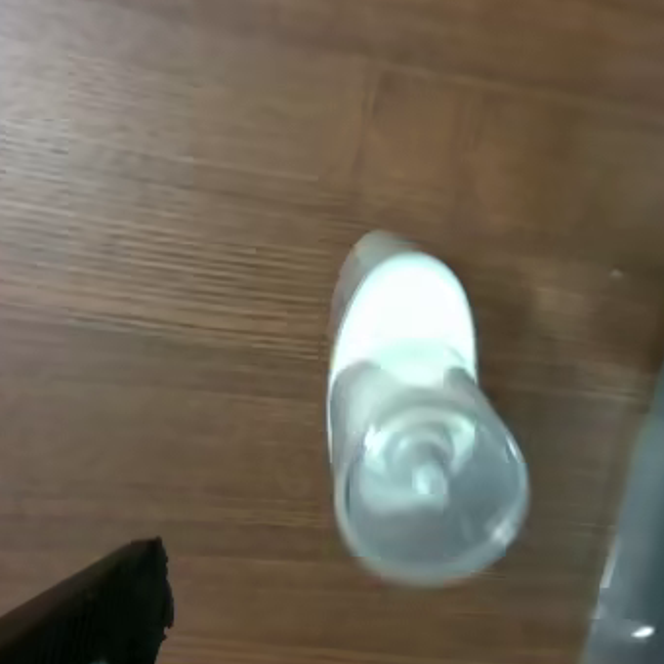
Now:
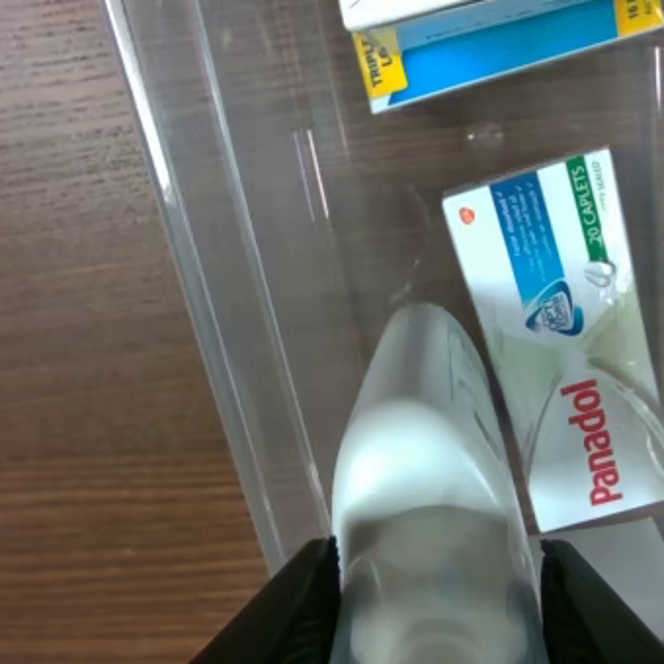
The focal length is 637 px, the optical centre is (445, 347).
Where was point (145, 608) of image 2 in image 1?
out of view
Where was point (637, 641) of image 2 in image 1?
on the gripper
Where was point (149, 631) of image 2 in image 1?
out of view
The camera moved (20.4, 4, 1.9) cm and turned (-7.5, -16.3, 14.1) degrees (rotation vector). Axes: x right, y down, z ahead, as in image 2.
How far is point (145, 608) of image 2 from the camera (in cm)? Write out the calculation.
In image 1: out of view, so can't triangulate
Estimated depth ~ 28.0 cm
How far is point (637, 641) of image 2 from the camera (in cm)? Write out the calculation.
In image 1: it moves with the camera, so can't triangulate
Estimated depth ~ 6.4 cm
